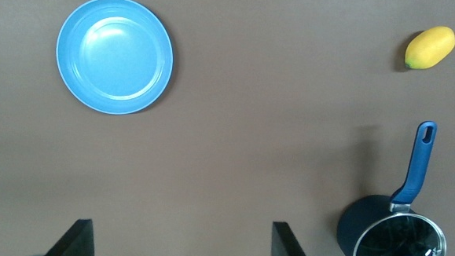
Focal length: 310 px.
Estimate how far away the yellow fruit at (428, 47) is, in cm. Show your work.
Real size ≈ 5.8 cm
Edges: (419, 34), (439, 61)
Size in the image = √((439 − 419)² + (61 − 34)²) = 34 px
Depth = focal length × real size / size in the image = 310 × 5.8 / 34 = 52.9 cm
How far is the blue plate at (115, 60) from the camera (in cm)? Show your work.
Real size ≈ 20.1 cm
Edges: (56, 55), (172, 55)
Size in the image = 172 − 56 = 116 px
Depth = focal length × real size / size in the image = 310 × 20.1 / 116 = 53.7 cm
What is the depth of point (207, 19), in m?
0.533
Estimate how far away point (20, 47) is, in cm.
53.7
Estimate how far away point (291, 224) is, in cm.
62.7
